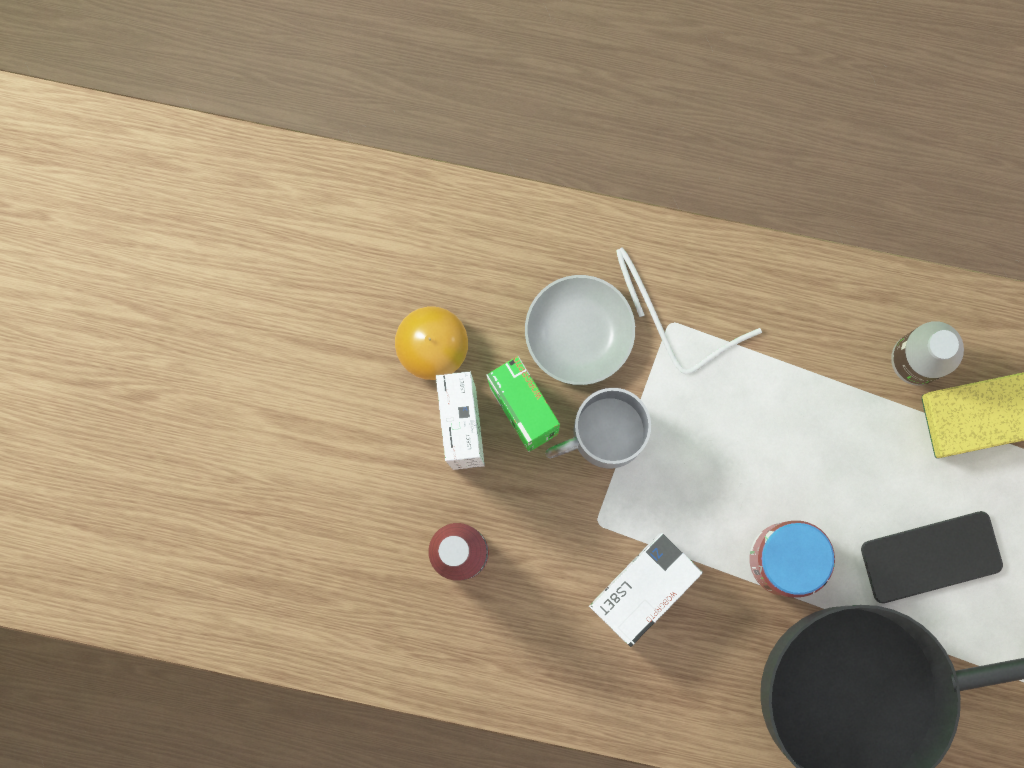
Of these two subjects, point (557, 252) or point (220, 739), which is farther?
point (220, 739)

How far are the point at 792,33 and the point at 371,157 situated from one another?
37.67 inches

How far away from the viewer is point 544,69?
10.277 feet

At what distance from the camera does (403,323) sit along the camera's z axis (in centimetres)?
233.6

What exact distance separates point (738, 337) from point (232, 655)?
66.1cm

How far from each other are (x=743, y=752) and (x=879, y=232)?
1.022m

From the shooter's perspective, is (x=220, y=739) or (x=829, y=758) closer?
(x=829, y=758)

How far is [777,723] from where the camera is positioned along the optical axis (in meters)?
2.342

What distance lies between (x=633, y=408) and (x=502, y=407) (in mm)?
148

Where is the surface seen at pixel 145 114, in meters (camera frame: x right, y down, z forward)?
(-0.413, -0.304, 2.415)

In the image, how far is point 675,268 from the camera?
7.849ft

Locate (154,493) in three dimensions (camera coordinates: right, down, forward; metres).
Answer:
(-0.397, 0.122, 2.378)

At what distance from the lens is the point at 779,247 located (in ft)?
7.851

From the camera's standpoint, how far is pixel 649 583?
7.491ft

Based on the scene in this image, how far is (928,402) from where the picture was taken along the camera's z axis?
2339 mm

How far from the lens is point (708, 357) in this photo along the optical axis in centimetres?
237.6

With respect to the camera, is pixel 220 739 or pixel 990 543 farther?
pixel 220 739
